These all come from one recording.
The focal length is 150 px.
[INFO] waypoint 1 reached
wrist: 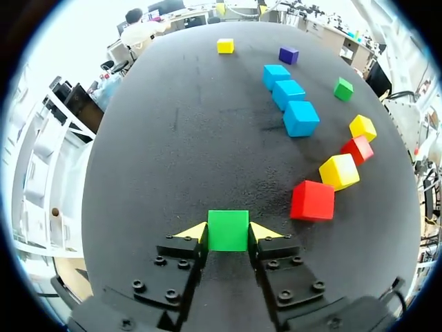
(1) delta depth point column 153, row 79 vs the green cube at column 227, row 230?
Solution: 12.9 centimeters
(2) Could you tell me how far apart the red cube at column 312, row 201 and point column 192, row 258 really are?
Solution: 9.5 centimeters
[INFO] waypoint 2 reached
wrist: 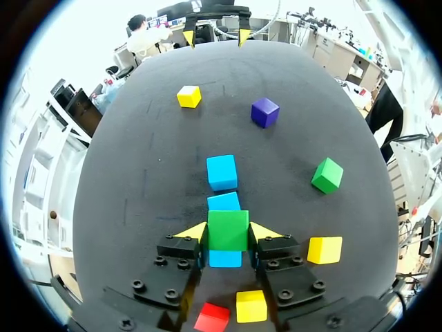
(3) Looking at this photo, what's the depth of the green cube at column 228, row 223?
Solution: 10.0 centimeters
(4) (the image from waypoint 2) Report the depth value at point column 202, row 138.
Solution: 21.1 centimeters
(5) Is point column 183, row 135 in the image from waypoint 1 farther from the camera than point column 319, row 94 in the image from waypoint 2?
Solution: No
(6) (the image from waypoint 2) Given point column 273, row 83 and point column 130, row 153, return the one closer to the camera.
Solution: Point column 130, row 153
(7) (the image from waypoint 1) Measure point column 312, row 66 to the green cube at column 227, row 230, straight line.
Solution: 35.7 centimeters
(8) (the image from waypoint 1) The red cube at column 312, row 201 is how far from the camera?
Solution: 9.9 centimeters
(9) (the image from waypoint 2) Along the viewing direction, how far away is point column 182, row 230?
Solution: 15.8 centimeters
